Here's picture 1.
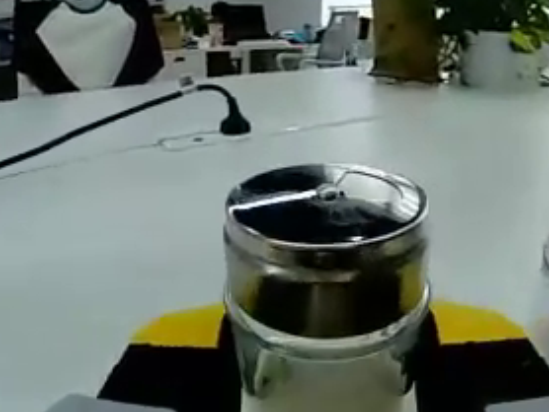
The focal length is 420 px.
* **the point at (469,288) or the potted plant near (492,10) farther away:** the potted plant near (492,10)
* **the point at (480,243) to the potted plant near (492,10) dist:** 742mm
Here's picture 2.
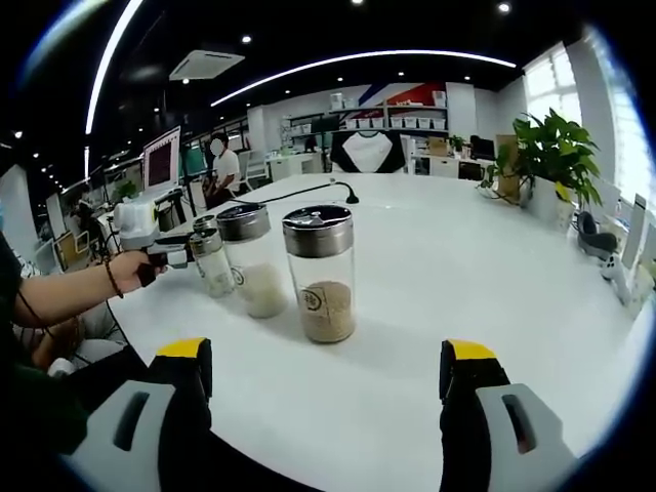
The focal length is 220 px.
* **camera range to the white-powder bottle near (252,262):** 202mm
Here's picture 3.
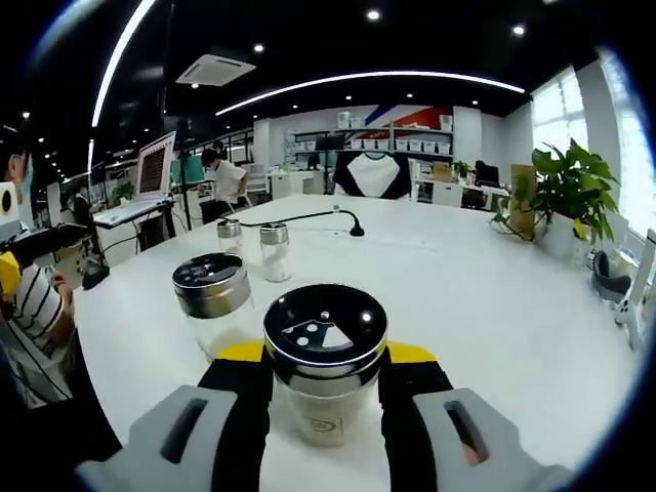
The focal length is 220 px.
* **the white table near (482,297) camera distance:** 268mm
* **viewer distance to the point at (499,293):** 268mm
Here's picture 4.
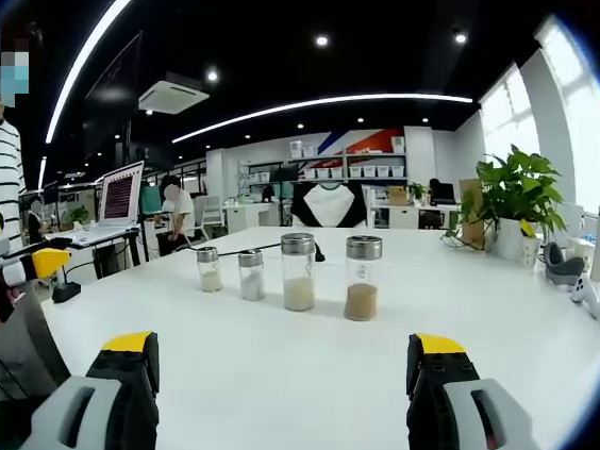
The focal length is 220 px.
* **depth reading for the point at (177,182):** 2317mm
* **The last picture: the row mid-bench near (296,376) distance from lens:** 203mm
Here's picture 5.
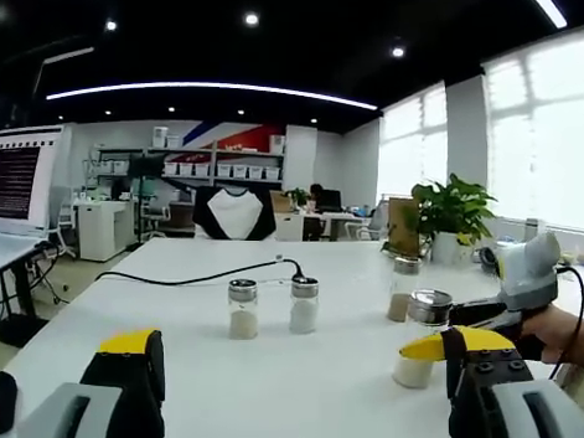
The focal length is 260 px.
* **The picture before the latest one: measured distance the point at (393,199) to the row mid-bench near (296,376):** 2945mm
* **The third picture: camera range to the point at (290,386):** 77mm
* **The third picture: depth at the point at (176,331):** 215mm
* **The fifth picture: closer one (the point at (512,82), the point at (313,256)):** the point at (313,256)
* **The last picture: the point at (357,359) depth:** 328mm
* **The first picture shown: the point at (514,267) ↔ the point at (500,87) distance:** 741mm
